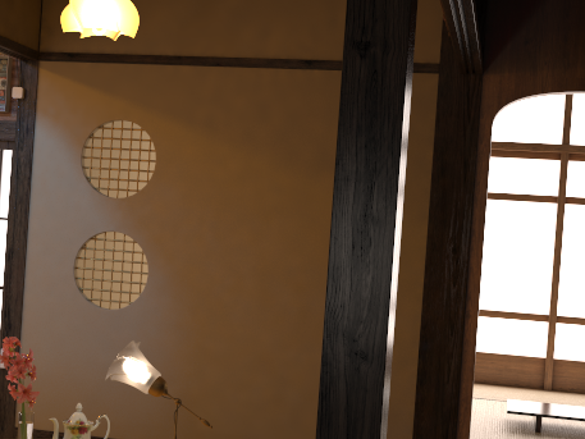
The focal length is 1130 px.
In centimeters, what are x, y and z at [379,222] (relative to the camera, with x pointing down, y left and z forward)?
(0, -14, 185)

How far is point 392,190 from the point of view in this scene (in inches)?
72.7

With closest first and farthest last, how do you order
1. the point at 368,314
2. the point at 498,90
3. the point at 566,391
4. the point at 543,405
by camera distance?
the point at 368,314, the point at 498,90, the point at 543,405, the point at 566,391

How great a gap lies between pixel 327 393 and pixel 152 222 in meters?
4.20

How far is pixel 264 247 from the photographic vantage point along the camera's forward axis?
5859 mm

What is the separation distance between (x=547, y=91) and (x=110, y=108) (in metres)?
2.24

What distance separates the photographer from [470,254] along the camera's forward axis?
5673 millimetres

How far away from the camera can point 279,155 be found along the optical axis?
5.86m

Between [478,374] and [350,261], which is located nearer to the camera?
[350,261]

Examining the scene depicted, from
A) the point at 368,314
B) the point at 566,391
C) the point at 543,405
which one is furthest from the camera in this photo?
the point at 566,391

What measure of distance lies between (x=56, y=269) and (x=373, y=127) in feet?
14.6

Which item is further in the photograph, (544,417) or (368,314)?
(544,417)

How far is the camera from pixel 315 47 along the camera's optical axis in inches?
230

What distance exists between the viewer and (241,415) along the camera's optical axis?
5.86 meters

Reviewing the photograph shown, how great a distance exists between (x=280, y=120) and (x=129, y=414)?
1.74m

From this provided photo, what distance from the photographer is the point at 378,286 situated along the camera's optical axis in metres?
1.85

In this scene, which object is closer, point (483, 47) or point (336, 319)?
point (336, 319)

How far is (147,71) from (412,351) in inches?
79.2

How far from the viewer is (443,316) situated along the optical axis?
18.6ft

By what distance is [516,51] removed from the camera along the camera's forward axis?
5.66 m

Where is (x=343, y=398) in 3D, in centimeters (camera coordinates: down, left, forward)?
(29, -8, 185)

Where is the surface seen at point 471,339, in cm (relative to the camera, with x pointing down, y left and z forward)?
(59, -88, 566)

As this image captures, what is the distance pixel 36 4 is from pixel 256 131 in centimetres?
139
